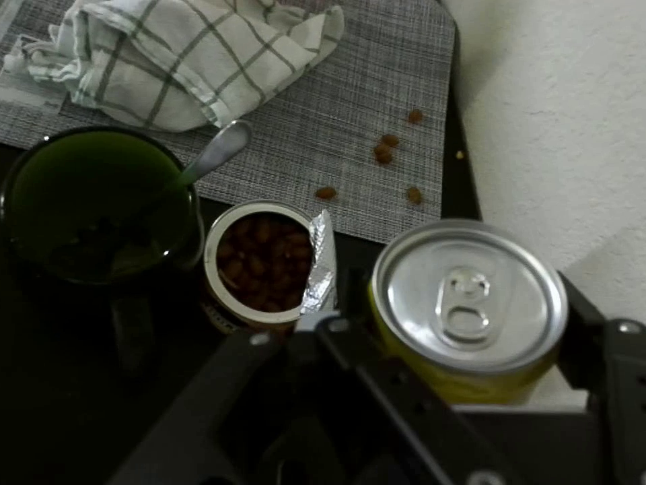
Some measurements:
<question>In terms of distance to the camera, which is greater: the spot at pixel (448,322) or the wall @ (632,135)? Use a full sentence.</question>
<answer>From the camera's viewpoint, the farther of the spot at pixel (448,322) and the wall @ (632,135) is the wall @ (632,135).</answer>
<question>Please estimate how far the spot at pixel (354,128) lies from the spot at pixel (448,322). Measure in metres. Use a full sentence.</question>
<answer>Measured in 3D, the distance from the spot at pixel (354,128) to the spot at pixel (448,322) is 0.353 m.</answer>
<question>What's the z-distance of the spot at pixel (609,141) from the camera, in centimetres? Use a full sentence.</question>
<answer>Measured from the camera, the spot at pixel (609,141) is 33.9 cm away.</answer>
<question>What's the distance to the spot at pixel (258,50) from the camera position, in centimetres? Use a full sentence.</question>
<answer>The spot at pixel (258,50) sits 40.8 cm from the camera.</answer>
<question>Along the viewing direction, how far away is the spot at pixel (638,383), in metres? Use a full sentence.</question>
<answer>The estimated depth of the spot at pixel (638,383) from the camera is 0.090 m.</answer>
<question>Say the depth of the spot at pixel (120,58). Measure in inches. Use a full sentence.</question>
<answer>The estimated depth of the spot at pixel (120,58) from the camera is 14.4 in.</answer>
